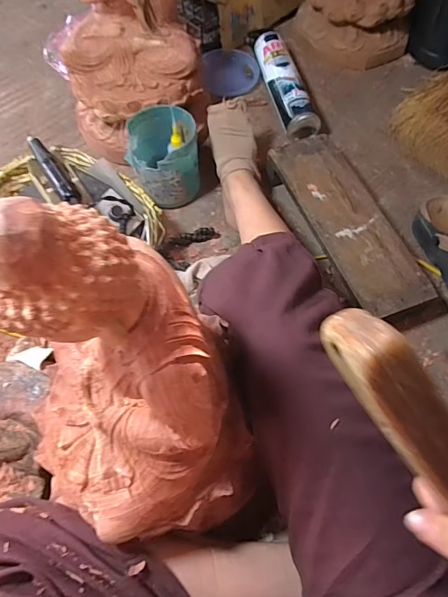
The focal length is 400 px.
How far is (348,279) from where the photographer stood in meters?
0.549

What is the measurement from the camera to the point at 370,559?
0.918 ft

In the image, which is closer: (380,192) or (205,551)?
(205,551)

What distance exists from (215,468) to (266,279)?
0.590ft

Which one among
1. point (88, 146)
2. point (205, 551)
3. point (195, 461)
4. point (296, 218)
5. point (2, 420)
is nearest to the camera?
point (195, 461)

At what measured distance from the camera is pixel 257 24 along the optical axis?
2.745 ft

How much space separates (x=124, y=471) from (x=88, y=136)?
61.5 centimetres

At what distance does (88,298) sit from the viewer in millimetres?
179

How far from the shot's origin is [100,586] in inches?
12.65

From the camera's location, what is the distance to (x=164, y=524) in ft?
1.147

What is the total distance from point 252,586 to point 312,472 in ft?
0.564

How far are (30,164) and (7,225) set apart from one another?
495 mm

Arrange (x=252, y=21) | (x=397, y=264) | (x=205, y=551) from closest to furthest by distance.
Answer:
(x=205, y=551) → (x=397, y=264) → (x=252, y=21)

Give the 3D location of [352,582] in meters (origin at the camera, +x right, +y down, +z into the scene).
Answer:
(0.093, 0.205, 0.286)

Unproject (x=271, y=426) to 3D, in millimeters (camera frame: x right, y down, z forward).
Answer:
(39, 103, 321)

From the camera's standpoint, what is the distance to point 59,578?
0.314 meters

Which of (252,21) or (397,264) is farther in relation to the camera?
(252,21)

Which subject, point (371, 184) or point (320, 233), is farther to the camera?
point (371, 184)

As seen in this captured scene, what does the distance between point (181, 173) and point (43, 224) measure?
48.3 centimetres

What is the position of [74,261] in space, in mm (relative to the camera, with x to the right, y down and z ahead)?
(-66, -16, 175)

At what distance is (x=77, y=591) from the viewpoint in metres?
0.315

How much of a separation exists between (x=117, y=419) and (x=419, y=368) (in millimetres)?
242

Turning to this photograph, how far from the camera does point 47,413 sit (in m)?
0.407
